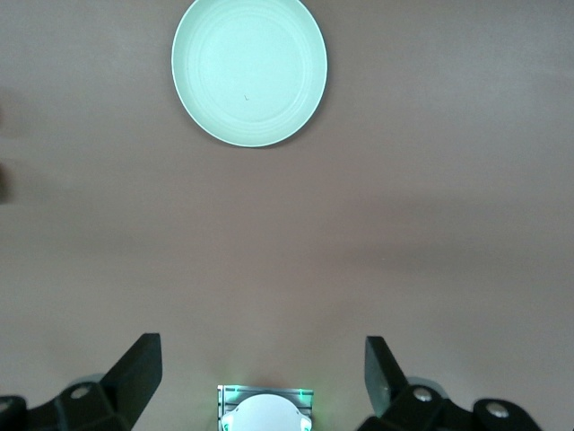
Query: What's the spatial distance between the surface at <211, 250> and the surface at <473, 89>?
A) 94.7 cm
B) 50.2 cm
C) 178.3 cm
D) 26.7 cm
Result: B)
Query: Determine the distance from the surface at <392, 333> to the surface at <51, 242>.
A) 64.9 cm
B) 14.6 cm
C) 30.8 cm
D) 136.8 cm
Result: A)
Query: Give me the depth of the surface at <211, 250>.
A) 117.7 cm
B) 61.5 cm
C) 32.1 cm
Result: B)
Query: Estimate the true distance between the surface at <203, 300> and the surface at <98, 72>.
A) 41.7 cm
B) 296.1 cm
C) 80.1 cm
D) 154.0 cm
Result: A)
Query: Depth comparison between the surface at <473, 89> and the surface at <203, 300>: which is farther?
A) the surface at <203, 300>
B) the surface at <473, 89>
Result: A)
